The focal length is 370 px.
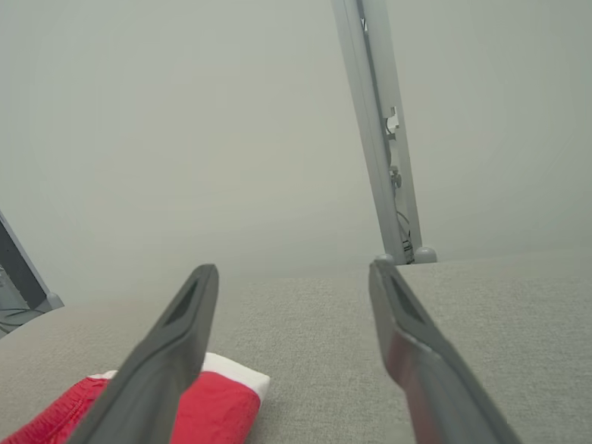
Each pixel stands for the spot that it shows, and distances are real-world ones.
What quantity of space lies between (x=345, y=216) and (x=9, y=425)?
0.56 m

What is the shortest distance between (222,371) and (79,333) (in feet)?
1.07

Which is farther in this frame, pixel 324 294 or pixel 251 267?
pixel 251 267

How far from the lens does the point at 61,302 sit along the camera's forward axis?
1.04m

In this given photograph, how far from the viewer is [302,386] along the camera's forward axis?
0.27 meters

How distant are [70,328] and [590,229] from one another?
0.80 metres

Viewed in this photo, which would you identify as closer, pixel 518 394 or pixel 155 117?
pixel 518 394

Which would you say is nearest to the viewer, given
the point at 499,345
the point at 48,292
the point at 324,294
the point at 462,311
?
the point at 499,345

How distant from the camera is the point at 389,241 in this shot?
713 millimetres

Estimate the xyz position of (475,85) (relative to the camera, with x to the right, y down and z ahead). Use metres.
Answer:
(0.266, -0.202, 0.564)

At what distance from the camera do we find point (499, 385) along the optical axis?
23.3 cm

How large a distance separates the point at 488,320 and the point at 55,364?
452 mm

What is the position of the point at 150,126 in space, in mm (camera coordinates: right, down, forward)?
(-290, -188, 744)

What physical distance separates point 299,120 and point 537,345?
0.51 metres

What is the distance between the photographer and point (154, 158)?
0.77 meters

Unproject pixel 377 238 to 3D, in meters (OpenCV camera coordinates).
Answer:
(0.154, 0.032, 0.713)

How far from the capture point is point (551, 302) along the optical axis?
297 mm

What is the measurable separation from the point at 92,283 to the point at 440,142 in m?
0.91

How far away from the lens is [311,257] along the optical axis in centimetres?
76.4

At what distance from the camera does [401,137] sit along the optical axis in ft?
2.07

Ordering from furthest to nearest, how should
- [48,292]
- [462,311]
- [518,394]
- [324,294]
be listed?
[48,292] → [324,294] → [462,311] → [518,394]

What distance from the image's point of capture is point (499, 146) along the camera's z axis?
588 mm

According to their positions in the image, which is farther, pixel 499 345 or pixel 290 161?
pixel 290 161
